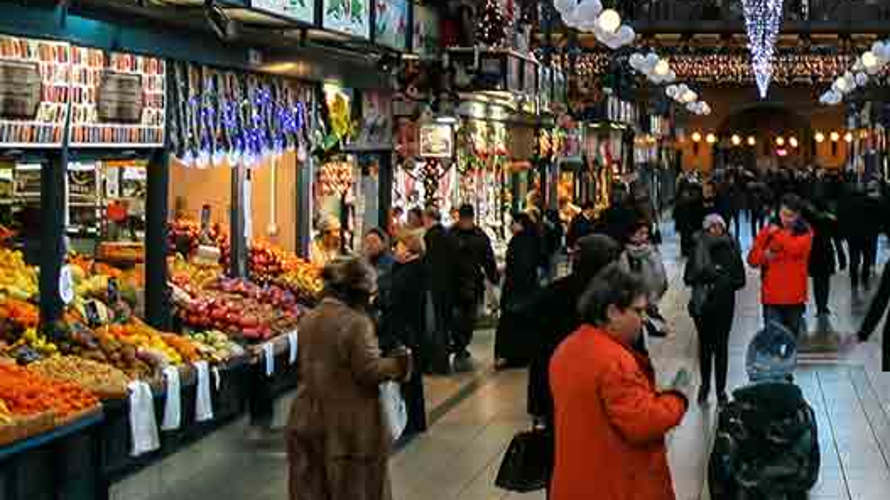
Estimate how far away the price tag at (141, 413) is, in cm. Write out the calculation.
Edges: (140, 379), (145, 455)
Physical size ≈ 36.9 cm
Size in the image = √((145 − 140)² + (455 − 379)²) = 76 px
Focal length ≈ 2190 px
Depth = focal length × physical size / size in the image = 2190 × 36.9 / 76 = 1063.3 cm
